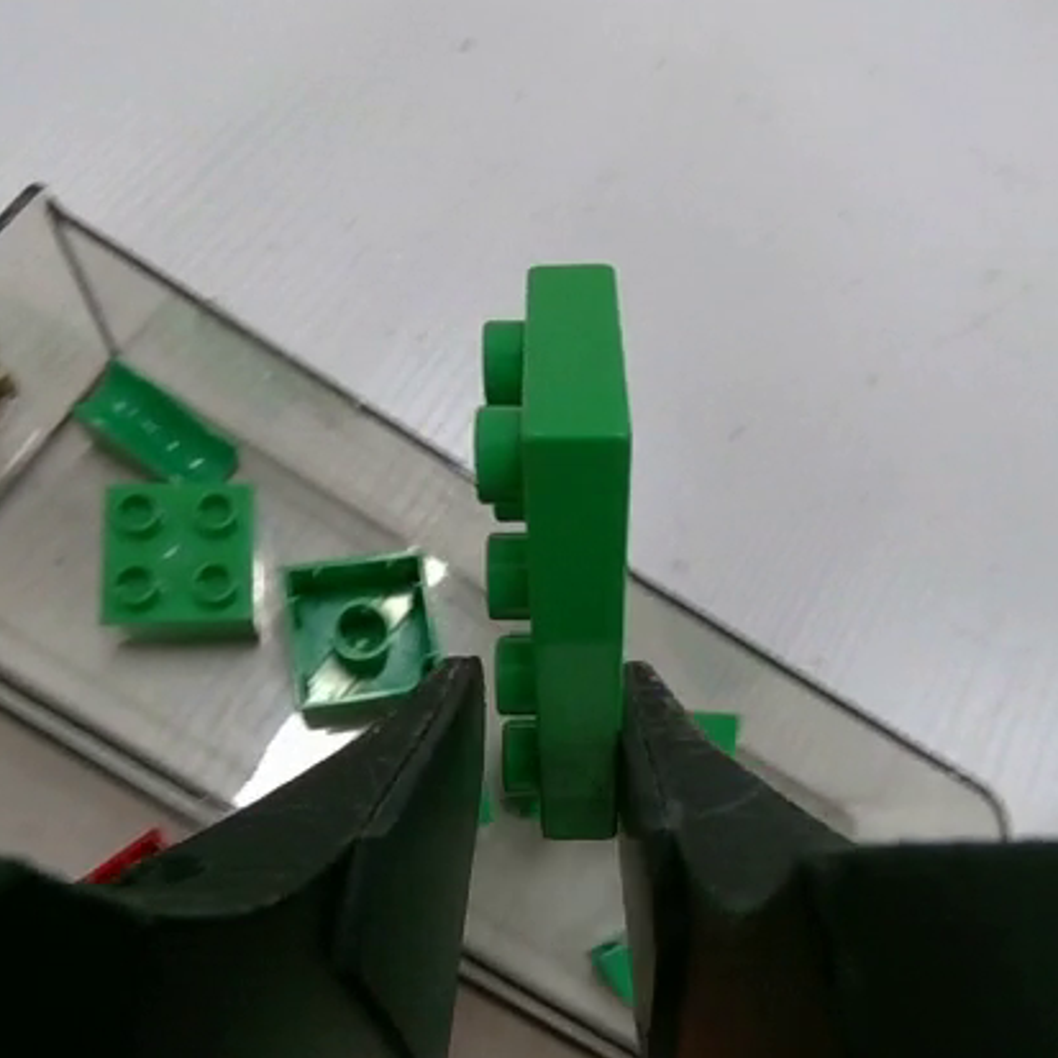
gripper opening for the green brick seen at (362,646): 3.0 cm
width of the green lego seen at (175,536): 3.0 cm
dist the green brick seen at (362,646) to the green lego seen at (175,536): 4.6 cm
